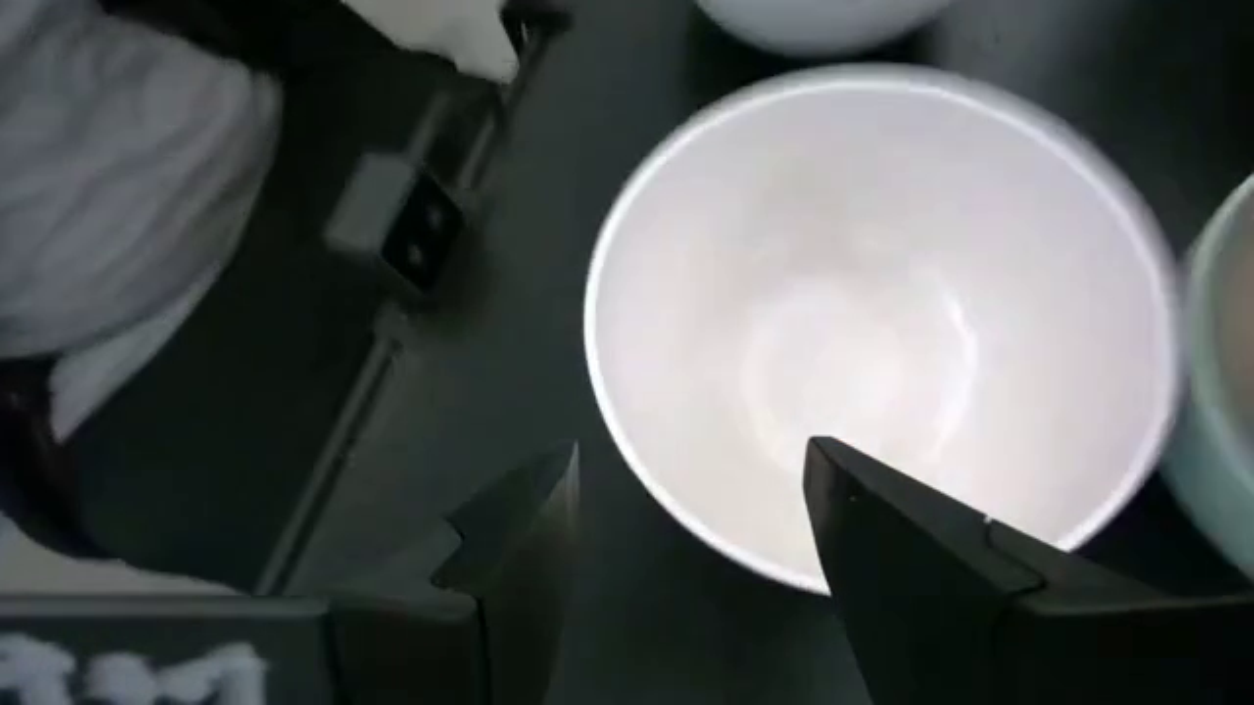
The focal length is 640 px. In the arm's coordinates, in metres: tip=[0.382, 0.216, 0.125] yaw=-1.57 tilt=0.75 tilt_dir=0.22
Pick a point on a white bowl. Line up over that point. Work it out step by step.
White bowl: at (882, 282)
Where the gripper would land: (716, 508)
Error right in the image ≈ 0.058 m
Error up in the image ≈ 0.082 m
Image right, in the arm's axes = (cos(yaw), sin(yaw)) = (cos(-1.57), sin(-1.57)) = (0.001, -1.000)
Image up, in the arm's axes = (-sin(yaw), cos(yaw)) = (1.000, 0.001)
Move = error right × image right + error up × image up = 0.058 × (0.001, -1.000) + 0.082 × (1.000, 0.001) = (0.082, -0.058) m
Target = tip + move = (0.382, 0.216) + (0.082, -0.058) = (0.464, 0.158) m
Distance to move = √(0.082² + (-0.058)²) = 0.100 m
Lined up before moving (within 0.02 m)? 0.100 ≥ 0.02, so no
